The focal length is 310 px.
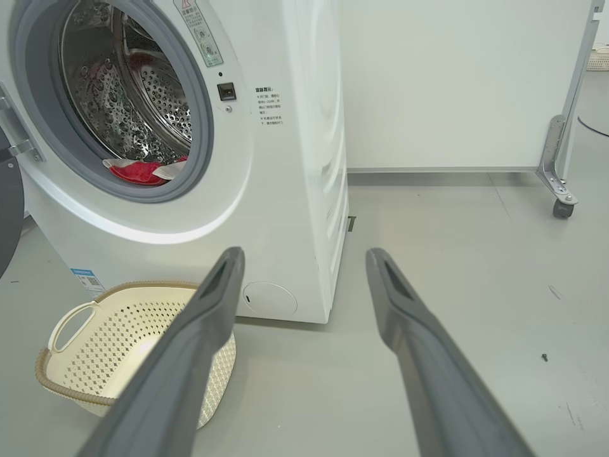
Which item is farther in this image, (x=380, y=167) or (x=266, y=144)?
(x=380, y=167)

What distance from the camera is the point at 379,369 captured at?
1.938 ft

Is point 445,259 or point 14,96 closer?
point 14,96

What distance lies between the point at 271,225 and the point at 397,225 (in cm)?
58.7

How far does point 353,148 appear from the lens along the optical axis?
1121 mm

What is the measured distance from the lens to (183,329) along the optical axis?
75 mm

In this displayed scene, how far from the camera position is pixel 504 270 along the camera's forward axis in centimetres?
78.4

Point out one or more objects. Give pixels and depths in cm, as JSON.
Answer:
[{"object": "castor", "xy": [561, 209], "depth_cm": 90.8}]

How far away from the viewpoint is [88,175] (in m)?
0.568

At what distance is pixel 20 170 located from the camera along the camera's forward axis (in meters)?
0.568

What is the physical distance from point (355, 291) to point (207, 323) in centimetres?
72.3

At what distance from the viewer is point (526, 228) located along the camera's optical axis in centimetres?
90.9

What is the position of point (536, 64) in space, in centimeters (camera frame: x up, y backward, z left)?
(44.7, -87.7, -63.1)

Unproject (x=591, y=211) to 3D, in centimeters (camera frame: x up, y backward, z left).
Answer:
(5.3, -94.2, -85.8)

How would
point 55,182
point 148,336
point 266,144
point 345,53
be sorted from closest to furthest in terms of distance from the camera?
point 266,144, point 55,182, point 148,336, point 345,53

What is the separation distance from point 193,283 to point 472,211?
0.875 meters

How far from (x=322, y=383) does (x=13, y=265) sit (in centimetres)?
119.4

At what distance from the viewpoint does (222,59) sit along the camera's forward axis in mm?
412
